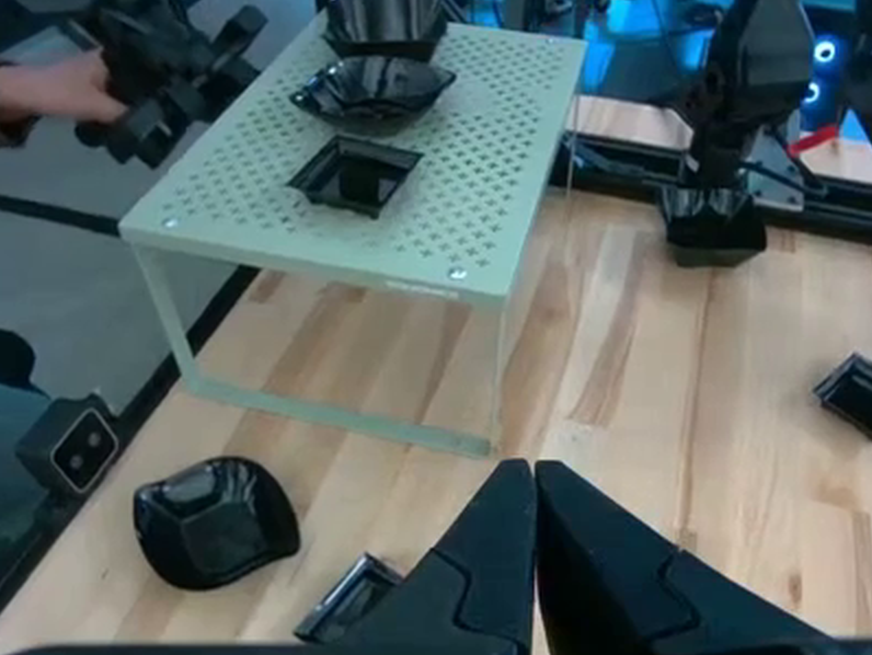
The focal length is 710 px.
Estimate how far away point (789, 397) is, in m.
0.531
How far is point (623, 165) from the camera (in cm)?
69.3
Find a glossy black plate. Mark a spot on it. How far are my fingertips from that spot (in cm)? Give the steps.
Where the fingertips would meet: at (549, 497), depth ≈ 10.9 cm
Glossy black plate: at (384, 23), depth ≈ 52.0 cm
Forward = object depth − fingertip depth = 52.0 − 10.9 = 41.1 cm
Right of the fingertips ≈ -8.1 cm
Down from the fingertips ≈ -27.8 cm
Total distance = √(forward² + right² + down²) = √(41.1² + (-8.1)² + (-27.8)²) = 50.3 cm
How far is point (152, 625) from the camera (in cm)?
40.7
